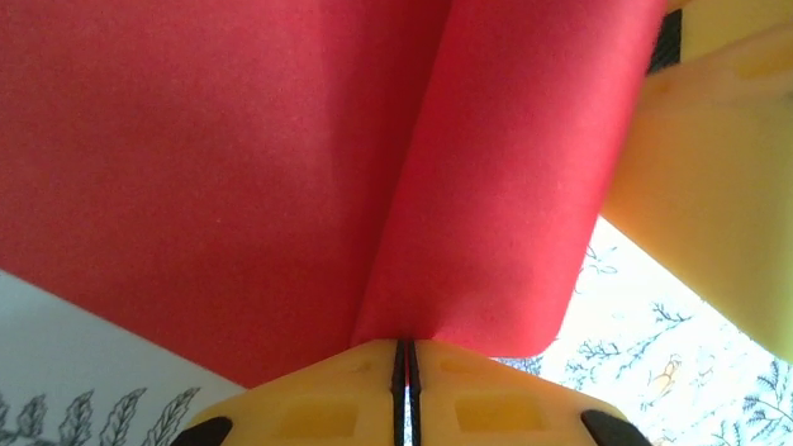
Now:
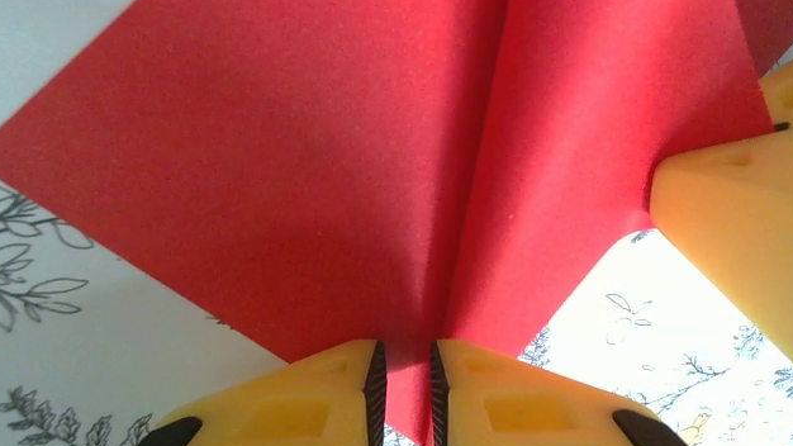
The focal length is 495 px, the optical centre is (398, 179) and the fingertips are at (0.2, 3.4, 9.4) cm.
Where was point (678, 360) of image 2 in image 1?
[646, 308]
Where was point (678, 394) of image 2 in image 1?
[648, 342]
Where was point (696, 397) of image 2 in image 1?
[665, 344]
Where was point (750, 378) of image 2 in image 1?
[715, 322]
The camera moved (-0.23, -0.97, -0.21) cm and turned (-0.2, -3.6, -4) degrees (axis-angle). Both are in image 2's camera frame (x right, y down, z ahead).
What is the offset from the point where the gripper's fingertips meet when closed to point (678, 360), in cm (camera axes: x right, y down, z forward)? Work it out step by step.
In image 1: (646, 308)
Lens distortion: small
Without the rotation = (646, 308) rotated by (0.2, 3.6, 4) degrees = (676, 329)
Disparity in y = 329 - 360 = -31 px
Pixels from centre = 329 - 179 = 150 px
Depth = (focal length × move down - pixels from centre × move ahead) / disparity = (495 × (-0.97) - 150 × (-0.21)) / (-31) = (-480.15 - (-31.5)) / (-31) = -448.65 / (-31) = 14.5 cm
Right of the camera = (x - centre x) × depth / focal length = (678 - 398) × 14.5 / 495 = 8.2 cm
Down from the camera = (y - centre y) × depth / focal length = (360 - 179) × 14.5 / 495 = 5.3 cm
From the fingertips = (right, down, depth) - fingertips = (8.2, 5.3, 14.5) - (0.2, 3.4, 9.4) = (8.0, 1.9, 5.1) cm
Between the fingers? no
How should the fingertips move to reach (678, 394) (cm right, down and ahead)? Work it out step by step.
In image 1: (648, 342)
Lens distortion: small
Without the rotation = (648, 342) rotated by (0.2, 3.6, 4) degrees = (675, 364)
Disparity in y = 364 - 394 = -30 px
Pixels from centre = 364 - 179 = 185 px
Depth = (focal length × move down - pixels from centre × move ahead) / disparity = (495 × (-0.97) - 185 × (-0.21)) / (-30) = (-480.15 - (-38.85)) / (-30) = -441.3 / (-30) = 14.7 cm
Right of the camera = (x - centre x) × depth / focal length = (678 - 398) × 14.7 / 495 = 8.3 cm
Down from the camera = (y - centre y) × depth / focal length = (394 - 179) × 14.7 / 495 = 6.4 cm
From the fingertips = (right, down, depth) - fingertips = (8.3, 6.4, 14.7) - (0.2, 3.4, 9.4) = (8.1, 3.0, 5.3) cm
Between the fingers? no
